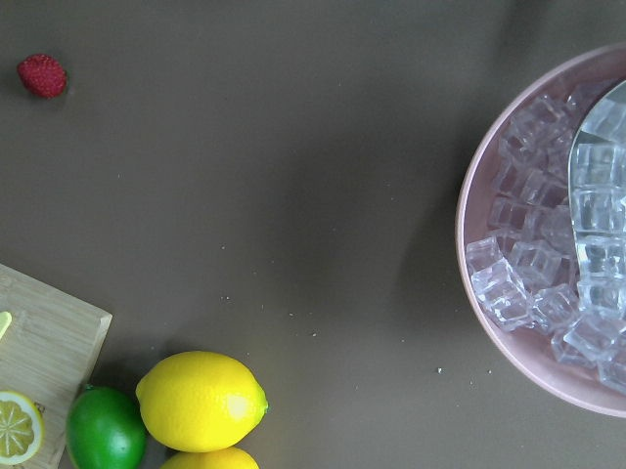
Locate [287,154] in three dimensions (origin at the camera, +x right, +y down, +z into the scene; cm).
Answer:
(-2.1, -6.0, 34.8)

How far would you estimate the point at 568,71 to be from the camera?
0.241 metres

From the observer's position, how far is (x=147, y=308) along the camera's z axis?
1.185ft

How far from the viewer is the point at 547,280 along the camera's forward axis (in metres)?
0.278

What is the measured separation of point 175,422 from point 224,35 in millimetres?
283

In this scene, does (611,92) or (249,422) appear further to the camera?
(249,422)

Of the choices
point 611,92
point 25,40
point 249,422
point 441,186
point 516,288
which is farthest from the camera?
point 25,40

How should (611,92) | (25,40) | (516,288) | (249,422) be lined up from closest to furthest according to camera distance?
(611,92), (516,288), (249,422), (25,40)

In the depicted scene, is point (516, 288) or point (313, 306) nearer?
point (516, 288)

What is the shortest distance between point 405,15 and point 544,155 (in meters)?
0.149

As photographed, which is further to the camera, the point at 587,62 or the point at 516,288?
the point at 516,288

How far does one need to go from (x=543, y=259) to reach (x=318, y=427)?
20.7 cm

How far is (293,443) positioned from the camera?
0.355 metres

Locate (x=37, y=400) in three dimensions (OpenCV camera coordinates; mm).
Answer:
(-218, 132, 355)

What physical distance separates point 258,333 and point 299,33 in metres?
0.233

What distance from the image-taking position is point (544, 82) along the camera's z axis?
0.235 m

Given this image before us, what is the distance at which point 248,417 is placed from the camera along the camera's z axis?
1.025ft

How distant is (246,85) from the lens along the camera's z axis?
0.348 metres

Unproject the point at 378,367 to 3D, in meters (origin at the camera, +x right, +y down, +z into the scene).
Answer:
(0.049, 0.104, 0.348)

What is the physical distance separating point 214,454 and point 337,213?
0.195 metres

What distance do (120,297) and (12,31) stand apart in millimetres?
232

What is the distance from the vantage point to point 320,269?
34.9cm

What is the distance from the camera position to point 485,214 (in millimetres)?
318
